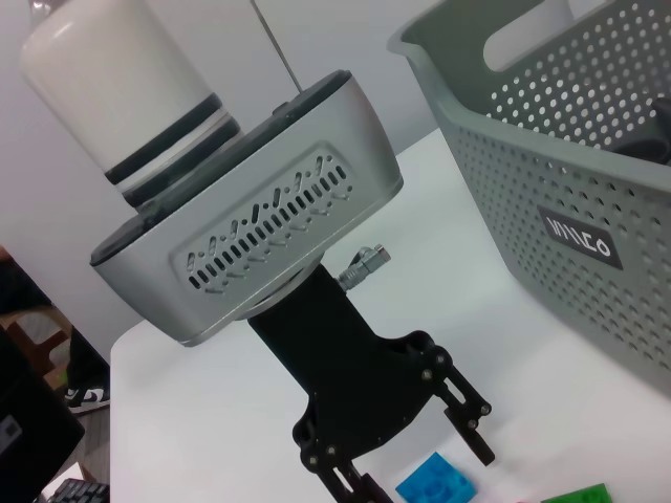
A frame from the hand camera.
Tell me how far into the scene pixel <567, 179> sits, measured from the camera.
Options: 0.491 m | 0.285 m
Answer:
0.285 m
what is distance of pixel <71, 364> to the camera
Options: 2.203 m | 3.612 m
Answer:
2.203 m
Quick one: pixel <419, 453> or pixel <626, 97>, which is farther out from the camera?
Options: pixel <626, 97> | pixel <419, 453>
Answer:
pixel <626, 97>
